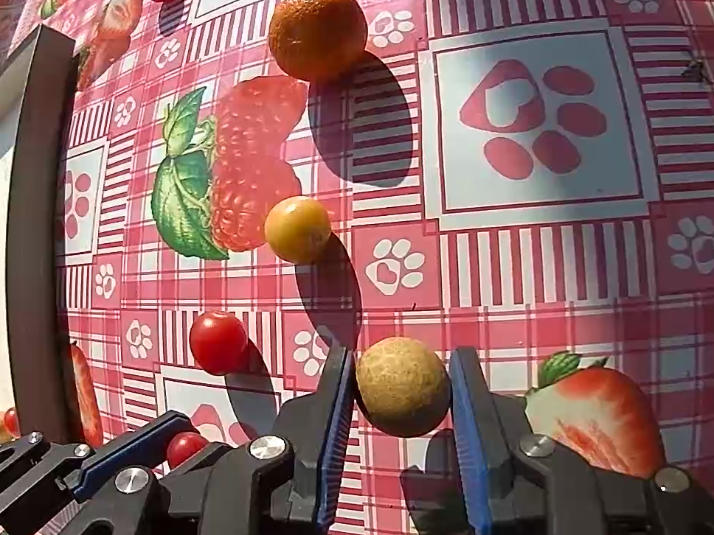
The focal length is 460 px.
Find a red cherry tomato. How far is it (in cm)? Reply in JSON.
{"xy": [219, 341], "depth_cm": 15.4}
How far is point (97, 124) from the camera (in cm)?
22.2
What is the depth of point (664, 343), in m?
0.120
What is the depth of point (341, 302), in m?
0.154
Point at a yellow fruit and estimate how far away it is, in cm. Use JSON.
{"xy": [297, 228], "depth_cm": 14.4}
